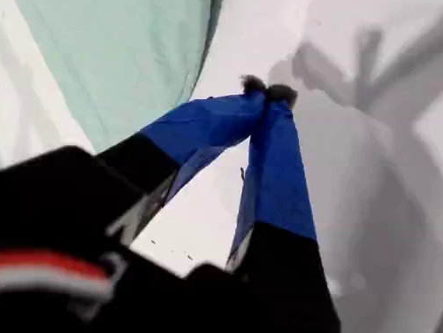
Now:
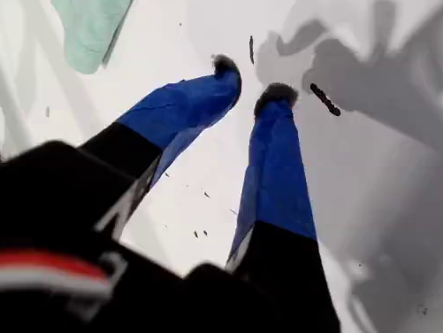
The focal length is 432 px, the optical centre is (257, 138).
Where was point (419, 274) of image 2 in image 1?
[384, 290]
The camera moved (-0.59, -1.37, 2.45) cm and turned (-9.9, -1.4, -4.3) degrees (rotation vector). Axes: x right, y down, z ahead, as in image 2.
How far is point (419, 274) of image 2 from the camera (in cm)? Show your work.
In image 1: (384, 290)
Lens distortion: small
Without the rotation = (384, 290) rotated by (9.9, 1.4, 4.3) degrees = (381, 220)
Shift in y = 220 − 274 = -54 px
Pixels from centre = 220 − 138 = 82 px
Depth = (focal length × move down − pixels from centre × move ahead) ÷ shift = (432 × (-1.37) − 82 × 2.45) ÷ (-54) = (-591.84 − 200.9) ÷ (-54) = -792.74 ÷ (-54) = 14.7 cm
